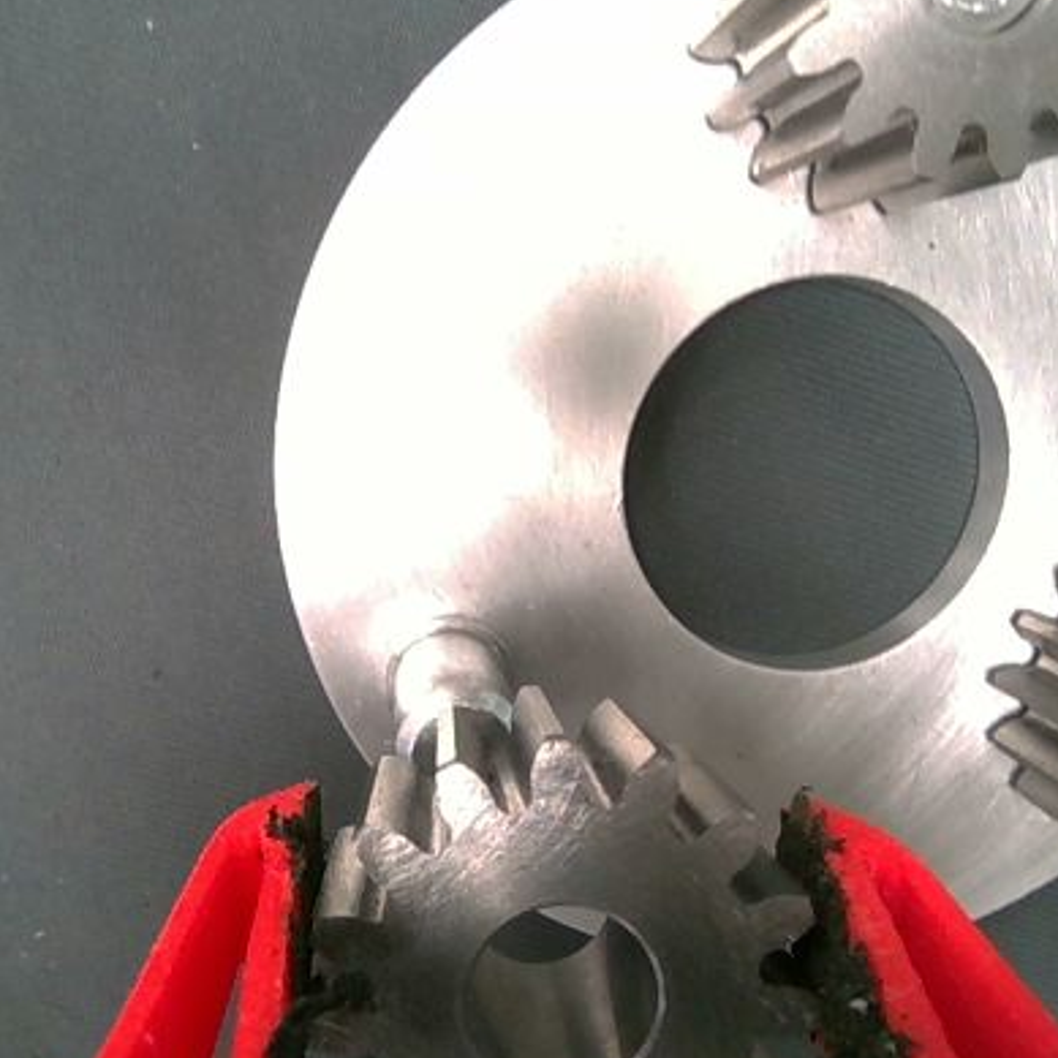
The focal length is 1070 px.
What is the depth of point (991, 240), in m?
0.130
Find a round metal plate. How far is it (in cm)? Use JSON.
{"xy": [550, 218], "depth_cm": 12.6}
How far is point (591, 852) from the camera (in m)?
0.079
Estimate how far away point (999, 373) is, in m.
0.134
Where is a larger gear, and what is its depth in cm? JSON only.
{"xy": [575, 985], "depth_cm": 9.0}
